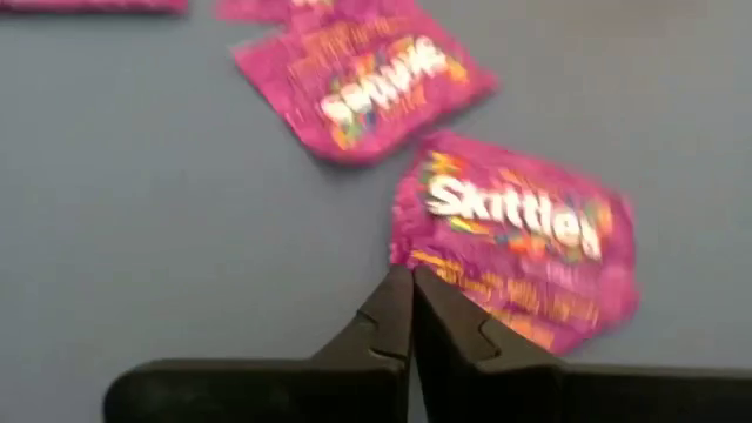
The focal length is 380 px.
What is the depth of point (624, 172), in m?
0.14
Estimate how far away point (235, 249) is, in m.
0.12
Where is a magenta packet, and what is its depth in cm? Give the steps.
Location: (510, 223)
Edges: (406, 172), (637, 302)
Size in the image = √((637 − 406)² + (302 − 172)²) = 265 px
Real size ≈ 8.4 cm
Distance from the camera = focal length × real size / size in the image = 380 × 8.4 / 265 = 12.0 cm
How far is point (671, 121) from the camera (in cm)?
15.6
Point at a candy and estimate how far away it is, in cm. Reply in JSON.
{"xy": [361, 76], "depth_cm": 15.1}
